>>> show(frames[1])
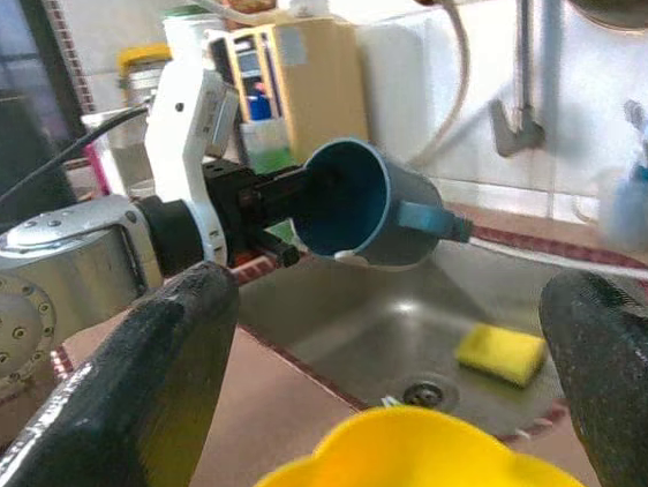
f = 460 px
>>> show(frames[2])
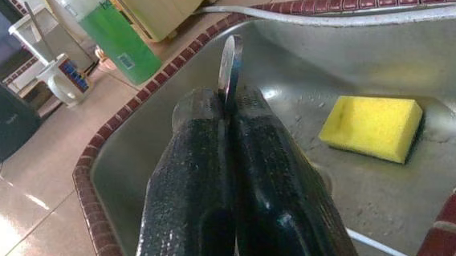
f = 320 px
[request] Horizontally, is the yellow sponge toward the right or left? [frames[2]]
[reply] Right
